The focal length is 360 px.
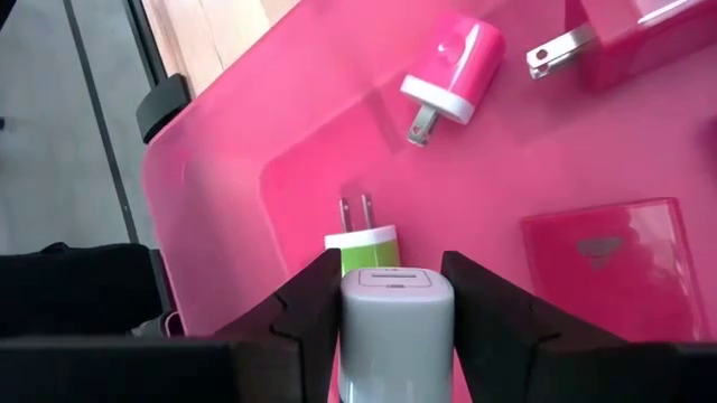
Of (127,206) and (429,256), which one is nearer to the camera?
(429,256)

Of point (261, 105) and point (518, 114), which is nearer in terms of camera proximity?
point (518, 114)

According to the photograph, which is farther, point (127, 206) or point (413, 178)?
point (127, 206)

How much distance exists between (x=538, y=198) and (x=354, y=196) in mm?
90

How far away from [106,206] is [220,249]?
6.105 ft

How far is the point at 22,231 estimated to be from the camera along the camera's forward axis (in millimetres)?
2168

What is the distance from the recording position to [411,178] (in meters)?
0.182

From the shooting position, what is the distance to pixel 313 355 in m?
0.068

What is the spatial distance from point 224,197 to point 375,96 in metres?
0.106

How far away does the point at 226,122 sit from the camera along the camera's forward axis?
18.5 centimetres

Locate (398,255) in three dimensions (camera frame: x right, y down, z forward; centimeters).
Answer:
(1.9, 2.6, 17.8)

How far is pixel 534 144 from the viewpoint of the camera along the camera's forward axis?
0.154 metres

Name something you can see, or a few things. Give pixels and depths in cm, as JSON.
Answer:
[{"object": "white-green charger", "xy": [371, 256], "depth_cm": 16.6}, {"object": "pink charger", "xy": [454, 67], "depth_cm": 14.2}, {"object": "red tray", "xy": [224, 123], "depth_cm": 18.5}, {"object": "flat red block", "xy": [599, 263], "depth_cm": 11.8}]

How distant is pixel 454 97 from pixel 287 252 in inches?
5.28

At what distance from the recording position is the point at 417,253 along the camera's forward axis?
181 millimetres

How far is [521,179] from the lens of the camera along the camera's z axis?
157 mm

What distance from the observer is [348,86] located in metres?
0.191

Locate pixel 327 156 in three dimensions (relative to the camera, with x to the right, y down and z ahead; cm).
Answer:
(-1.8, -2.7, 20.7)
